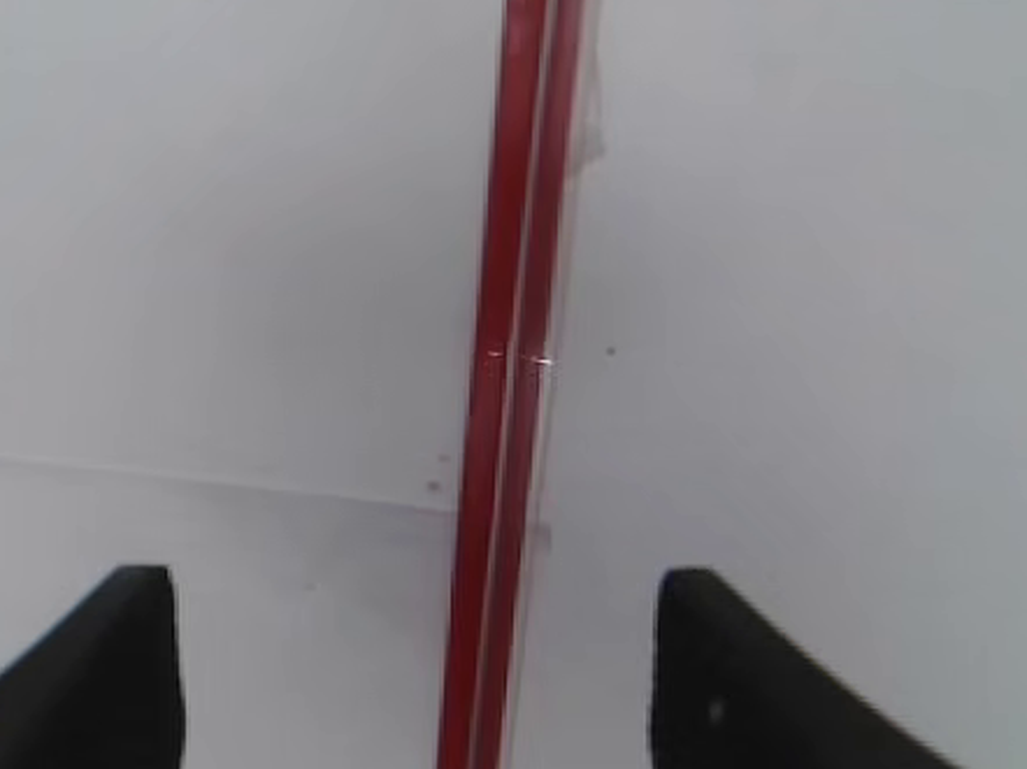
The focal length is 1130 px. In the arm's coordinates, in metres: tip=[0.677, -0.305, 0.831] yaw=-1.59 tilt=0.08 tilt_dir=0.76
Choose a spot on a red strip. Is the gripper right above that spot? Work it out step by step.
Red strip: pixel (519, 405)
Spot straight below the gripper: (438, 443)
Gap right in the picture ≈ 0.012 m
Gap up in the picture ≈ 0.006 m
Picture right, in the arm's axes = (cos(yaw), sin(yaw)) = (cos(-1.59), sin(-1.59)) = (-0.019, -1.000)
Picture up, in the arm's axes = (-sin(yaw), cos(yaw)) = (1.000, -0.019)
Move = gap right × picture right + gap up × picture up = 0.012 × (-0.019, -1.000) + 0.006 × (1.000, -0.019) = (0.006, -0.012) m
New position = tip + move = (0.677, -0.305) + (0.006, -0.012) = (0.683, -0.317) m
Length of the move = √(0.006² + (-0.012)²) = 0.013 m
Lined up (within 0.02 m)? 0.013 < 0.02, so yes
